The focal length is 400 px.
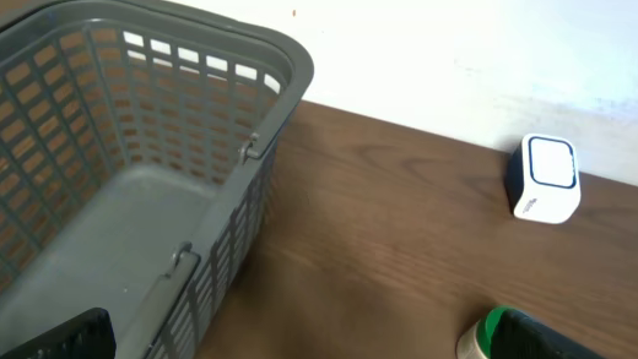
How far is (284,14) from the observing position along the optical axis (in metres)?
0.679

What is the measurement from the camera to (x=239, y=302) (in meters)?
0.506

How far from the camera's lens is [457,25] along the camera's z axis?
625 mm

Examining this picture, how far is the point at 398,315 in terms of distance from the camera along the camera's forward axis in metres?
0.522

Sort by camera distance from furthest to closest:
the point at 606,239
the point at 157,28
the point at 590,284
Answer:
the point at 606,239
the point at 590,284
the point at 157,28

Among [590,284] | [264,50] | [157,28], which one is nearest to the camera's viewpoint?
[264,50]

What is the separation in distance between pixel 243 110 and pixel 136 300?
268mm

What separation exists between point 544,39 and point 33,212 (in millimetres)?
733

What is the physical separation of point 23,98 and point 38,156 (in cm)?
6.9

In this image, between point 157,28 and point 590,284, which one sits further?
point 590,284

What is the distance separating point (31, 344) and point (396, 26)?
0.666 metres

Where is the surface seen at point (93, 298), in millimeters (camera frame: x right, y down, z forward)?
(-276, 146, 469)

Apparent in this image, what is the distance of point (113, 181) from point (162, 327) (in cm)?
42.8

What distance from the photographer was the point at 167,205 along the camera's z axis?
1.866 feet

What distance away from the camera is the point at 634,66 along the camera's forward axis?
60.6 centimetres

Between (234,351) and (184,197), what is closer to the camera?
(234,351)

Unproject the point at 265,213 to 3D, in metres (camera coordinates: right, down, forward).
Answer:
(-0.082, 0.052, 0.600)

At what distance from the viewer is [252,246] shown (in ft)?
1.842

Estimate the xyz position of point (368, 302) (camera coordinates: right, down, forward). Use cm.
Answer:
(6.5, 16.3, 52.9)

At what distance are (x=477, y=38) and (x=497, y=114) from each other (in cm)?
14.8

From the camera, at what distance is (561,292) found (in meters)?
0.574

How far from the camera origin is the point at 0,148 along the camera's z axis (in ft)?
1.264

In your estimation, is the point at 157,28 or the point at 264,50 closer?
the point at 264,50
